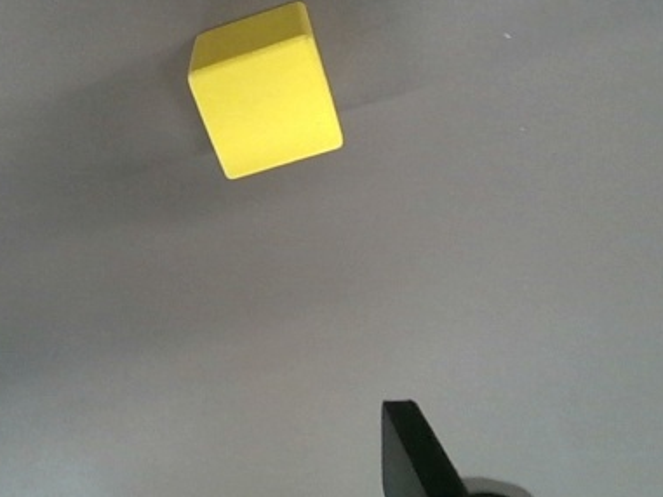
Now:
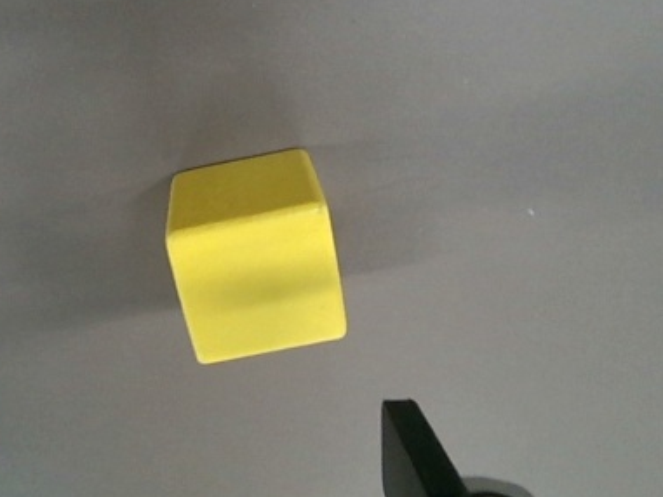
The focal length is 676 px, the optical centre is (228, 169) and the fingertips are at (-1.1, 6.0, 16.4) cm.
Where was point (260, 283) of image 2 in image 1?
[267, 106]
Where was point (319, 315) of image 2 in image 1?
[318, 130]
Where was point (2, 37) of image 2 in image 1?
out of view
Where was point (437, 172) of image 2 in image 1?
[419, 9]
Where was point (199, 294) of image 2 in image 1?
[220, 121]
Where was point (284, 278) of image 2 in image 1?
[286, 101]
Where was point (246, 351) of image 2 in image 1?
[264, 166]
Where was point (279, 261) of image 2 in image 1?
[279, 86]
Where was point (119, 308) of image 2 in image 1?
[163, 152]
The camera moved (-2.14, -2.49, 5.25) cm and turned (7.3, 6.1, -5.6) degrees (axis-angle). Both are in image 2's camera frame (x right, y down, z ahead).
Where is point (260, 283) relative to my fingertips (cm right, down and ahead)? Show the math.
Same point in image 1: (267, 106)
Lens distortion: small
Without the rotation = (267, 106) rotated by (-7.3, -6.1, 5.6) degrees = (197, 193)
Parallax in y = 193 - 283 = -90 px
Pixels from centre = 193 - 169 = 24 px
Depth = (focal length * move down - pixels from centre * move ahead) / parallax = (676 * (-2.49) - 24 * 5.25) / (-90) = (-1683.24 - 126) / (-90) = -1809.24 / (-90) = 20.1 cm
Right of the camera = (x - centre x) * depth / focal length = (260 - 228) * 20.1 / 676 = 1.0 cm
Down from the camera = (y - centre y) * depth / focal length = (283 - 169) * 20.1 / 676 = 3.4 cm
From the fingertips = (right, down, depth) - fingertips = (1.0, 3.4, 20.1) - (-1.1, 6.0, 16.4) = (2.1, -2.6, 3.7) cm
If I closed now, would that point be between the fingertips? no
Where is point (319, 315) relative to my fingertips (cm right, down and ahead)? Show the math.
Same point in image 1: (318, 130)
Lens distortion: small
Without the rotation = (318, 130) rotated by (-7.3, -6.1, 5.6) degrees = (245, 222)
Parallax in y = 222 - 315 = -93 px
Pixels from centre = 222 - 169 = 53 px
Depth = (focal length * move down - pixels from centre * move ahead) / parallax = (676 * (-2.49) - 53 * 5.25) / (-93) = (-1683.24 - 278.25) / (-93) = -1961.49 / (-93) = 21.1 cm
Right of the camera = (x - centre x) * depth / focal length = (319 - 228) * 21.1 / 676 = 2.8 cm
Down from the camera = (y - centre y) * depth / focal length = (315 - 169) * 21.1 / 676 = 4.6 cm
From the fingertips = (right, down, depth) - fingertips = (2.8, 4.6, 21.1) - (-1.1, 6.0, 16.4) = (3.9, -1.4, 4.7) cm
If I closed now, would that point be between the fingertips? no
